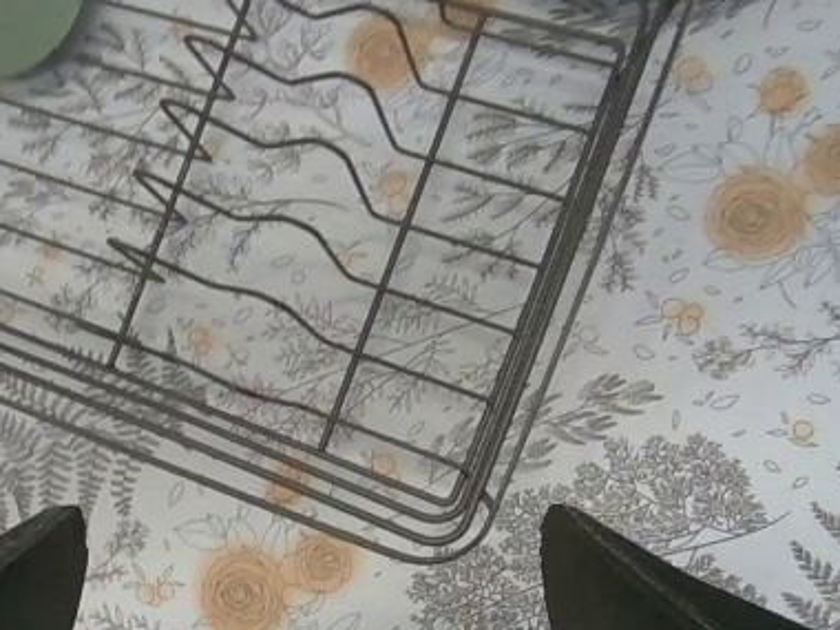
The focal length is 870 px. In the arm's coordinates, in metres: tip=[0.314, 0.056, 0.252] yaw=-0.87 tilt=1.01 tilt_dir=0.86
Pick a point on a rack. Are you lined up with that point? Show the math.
Rack: pixel (315, 164)
Spot straight below the gripper: (447, 522)
Offset right in the image ~ -0.060 m
Offset up in the image ~ 0.169 m
Image right, in the arm's axes = (cos(yaw), sin(yaw)) = (cos(-0.87), sin(-0.87)) = (0.645, -0.764)
Image up, in the arm's axes = (-sin(yaw), cos(yaw)) = (0.764, 0.645)
Move = offset right * image right + offset up * image up = -0.060 * (0.645, -0.764) + 0.169 * (0.764, 0.645) = (0.090, 0.155) m
Target = tip + move = (0.314, 0.056) + (0.090, 0.155) = (0.404, 0.211) m
Distance to move = sqrt(0.090**2 + 0.155**2) = 0.179 m
Lined up (within 0.02 m)? 0.179 >= 0.02, so no
